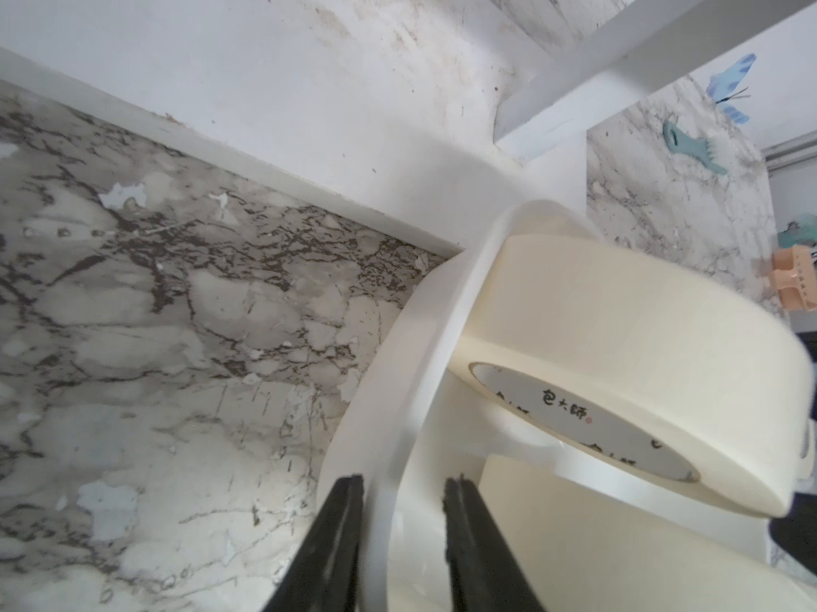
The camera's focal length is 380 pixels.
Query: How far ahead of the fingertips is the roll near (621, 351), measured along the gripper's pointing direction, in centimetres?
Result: 1.2
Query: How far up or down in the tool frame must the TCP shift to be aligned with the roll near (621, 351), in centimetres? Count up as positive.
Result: 3.4
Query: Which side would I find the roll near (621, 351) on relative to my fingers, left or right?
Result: right
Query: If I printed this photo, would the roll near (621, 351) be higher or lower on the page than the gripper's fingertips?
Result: higher
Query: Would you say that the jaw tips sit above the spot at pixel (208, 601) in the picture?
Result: yes
